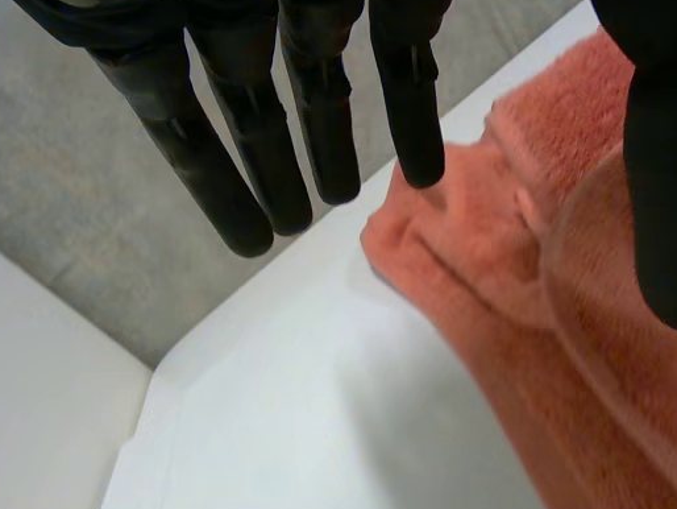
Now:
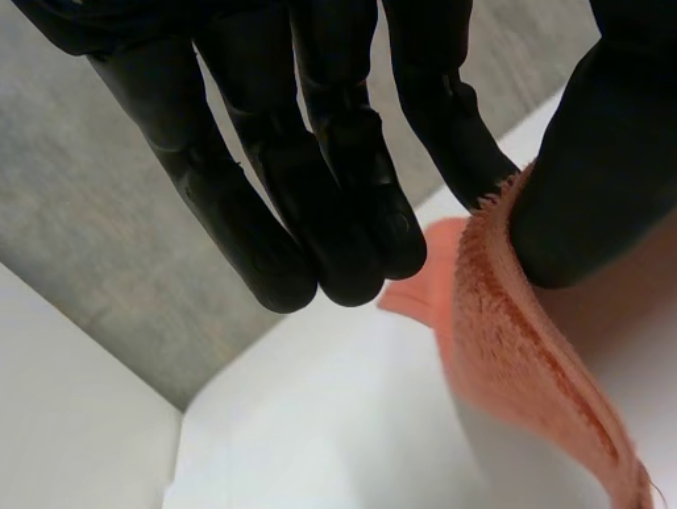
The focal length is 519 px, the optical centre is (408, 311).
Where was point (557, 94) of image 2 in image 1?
[542, 37]
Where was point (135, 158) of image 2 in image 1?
[88, 109]
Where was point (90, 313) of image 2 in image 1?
[54, 270]
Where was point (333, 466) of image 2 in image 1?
[262, 428]
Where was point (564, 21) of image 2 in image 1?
out of view
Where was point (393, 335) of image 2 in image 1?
[340, 294]
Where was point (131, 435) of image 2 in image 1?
[91, 393]
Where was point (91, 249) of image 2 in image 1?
[50, 205]
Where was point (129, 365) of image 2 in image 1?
[98, 323]
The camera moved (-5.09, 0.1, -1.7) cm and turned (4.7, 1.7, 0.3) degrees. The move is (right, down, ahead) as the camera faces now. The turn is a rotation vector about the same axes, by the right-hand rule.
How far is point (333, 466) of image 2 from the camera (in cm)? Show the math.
Match in image 1: (262, 428)
Lens distortion: small
Without the rotation = (262, 428) rotated by (-4.7, -1.7, -0.3) degrees = (242, 476)
Parallax in x = 242 - 333 = -91 px
Pixels from centre = 242 - 408 = -166 px
Depth = (focal length * move right - pixels from centre * move ahead) / parallax = (519 * (-5.09) - (-166) * (-1.7)) / (-91) = (-2641.71 - 282.2) / (-91) = -2923.91 / (-91) = 32.1 cm
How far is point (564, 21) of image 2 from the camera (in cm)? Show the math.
Match in image 1: out of view, so can't triangulate
Depth ≈ 62.0 cm
